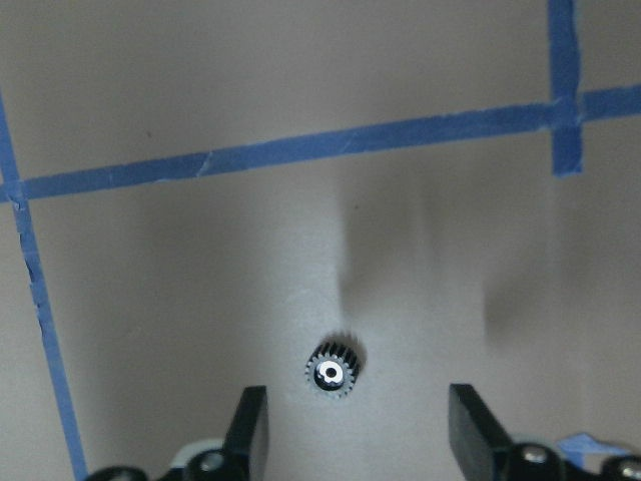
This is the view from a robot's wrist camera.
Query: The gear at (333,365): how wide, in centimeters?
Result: 2.1 centimeters
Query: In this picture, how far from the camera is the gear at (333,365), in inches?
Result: 7.8 inches
